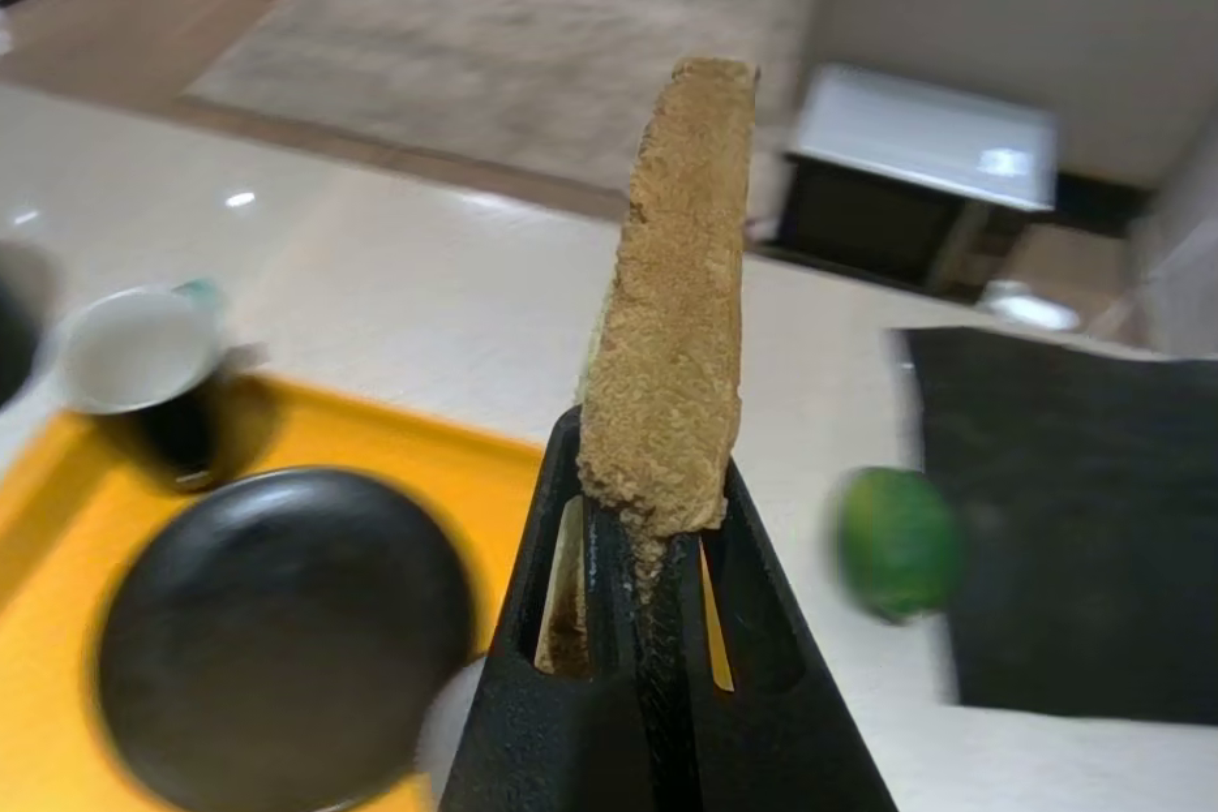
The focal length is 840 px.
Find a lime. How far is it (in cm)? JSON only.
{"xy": [896, 525], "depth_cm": 44.7}
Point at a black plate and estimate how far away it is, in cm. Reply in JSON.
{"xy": [288, 617], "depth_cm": 45.8}
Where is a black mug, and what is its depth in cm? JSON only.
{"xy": [137, 353], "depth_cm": 49.2}
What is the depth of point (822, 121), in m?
1.66
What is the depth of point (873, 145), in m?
1.63
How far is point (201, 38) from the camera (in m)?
2.35
